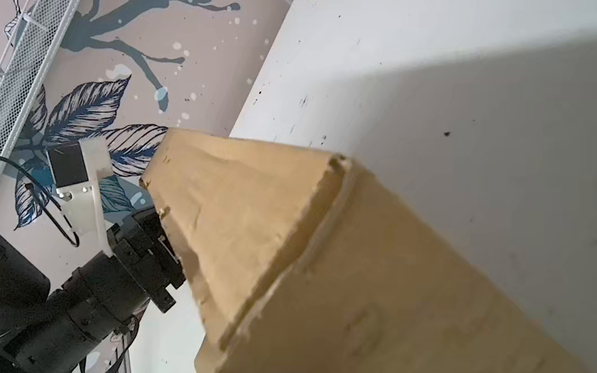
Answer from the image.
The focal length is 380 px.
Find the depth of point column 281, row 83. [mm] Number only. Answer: 607
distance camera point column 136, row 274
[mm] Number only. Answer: 274
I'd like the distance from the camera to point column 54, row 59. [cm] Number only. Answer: 61.8
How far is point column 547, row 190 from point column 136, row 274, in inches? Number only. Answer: 10.4
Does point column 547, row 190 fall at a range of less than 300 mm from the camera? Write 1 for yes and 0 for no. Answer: 1
